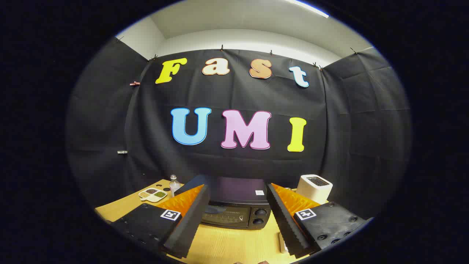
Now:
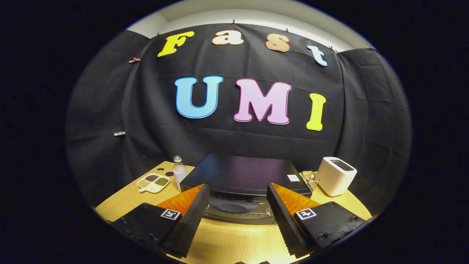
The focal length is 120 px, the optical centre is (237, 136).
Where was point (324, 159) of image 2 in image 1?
[301, 177]
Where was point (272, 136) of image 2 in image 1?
[255, 159]
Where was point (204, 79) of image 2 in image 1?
[196, 110]
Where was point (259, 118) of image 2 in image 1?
[243, 145]
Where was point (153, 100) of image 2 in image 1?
[153, 126]
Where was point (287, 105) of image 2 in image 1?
[267, 132]
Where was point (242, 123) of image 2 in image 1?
[228, 149]
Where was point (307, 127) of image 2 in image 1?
[289, 149]
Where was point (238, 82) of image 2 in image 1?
[224, 113]
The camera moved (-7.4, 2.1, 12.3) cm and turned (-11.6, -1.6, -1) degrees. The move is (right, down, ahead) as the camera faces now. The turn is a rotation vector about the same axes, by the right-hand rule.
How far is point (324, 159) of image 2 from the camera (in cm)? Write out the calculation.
Same point in image 1: (301, 177)
Lens distortion: too large to triangulate
Depth ~ 49.3 cm
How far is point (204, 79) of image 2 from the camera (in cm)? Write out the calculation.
Same point in image 1: (196, 110)
Lens distortion: too large to triangulate
Depth ~ 66.7 cm
